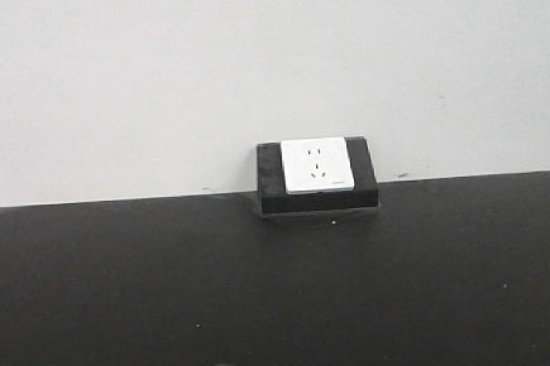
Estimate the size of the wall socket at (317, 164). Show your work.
True size ≈ 8.4 cm
Edges: (283, 167), (349, 162)
Apparent size = √((349 − 283)² + (167 − 162)²) = 66 px
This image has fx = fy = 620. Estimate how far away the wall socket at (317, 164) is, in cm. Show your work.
Distance from the camera = focal length × true size / apparent size = 620 × 8.4 / 66 = 78.9 cm
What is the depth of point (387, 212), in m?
0.77
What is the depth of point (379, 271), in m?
0.63
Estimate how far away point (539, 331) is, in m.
0.52
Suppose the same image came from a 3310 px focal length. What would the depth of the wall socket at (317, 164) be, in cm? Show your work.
Distance from the camera = focal length × true size / apparent size = 3310 × 8.4 / 66 = 421.3 cm
